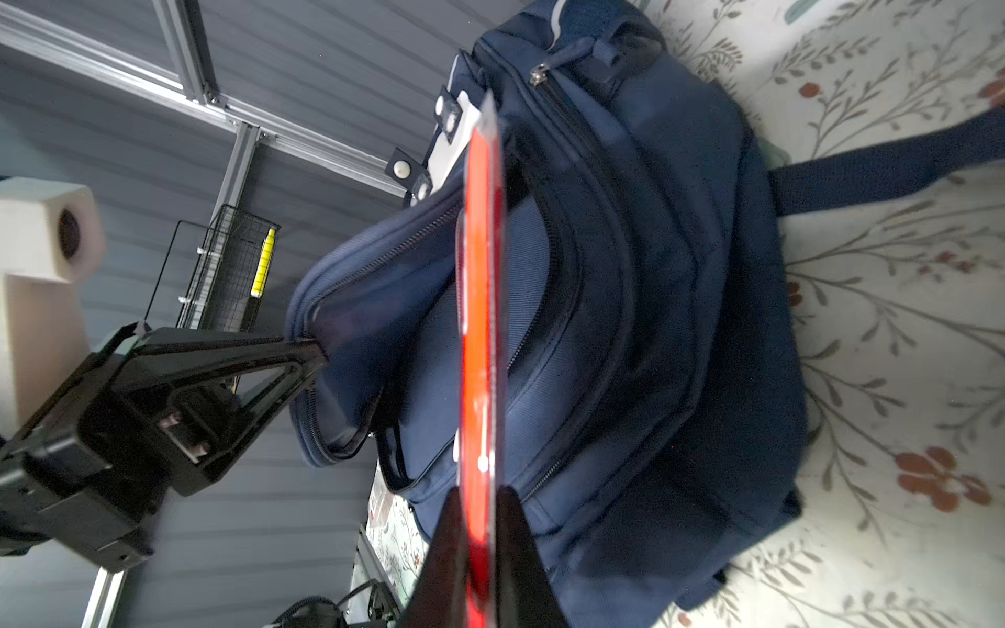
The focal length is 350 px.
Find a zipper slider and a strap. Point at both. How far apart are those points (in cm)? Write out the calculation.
Zipper slider: pixel (539, 75), depth ≈ 20.2 cm
Strap: pixel (884, 171), depth ≈ 14.1 cm
Gap in the image plane ≈ 14.9 cm
Depth gap = 20.2 - 14.1 = 6.1 cm
Distance = √(gap in the image plane² + depth gap²) = √(14.9² + 6.1²) = 16.1 cm
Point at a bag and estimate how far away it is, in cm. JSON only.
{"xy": [657, 411], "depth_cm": 15.2}
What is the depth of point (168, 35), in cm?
55.8
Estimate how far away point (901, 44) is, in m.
0.145
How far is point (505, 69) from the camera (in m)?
0.236
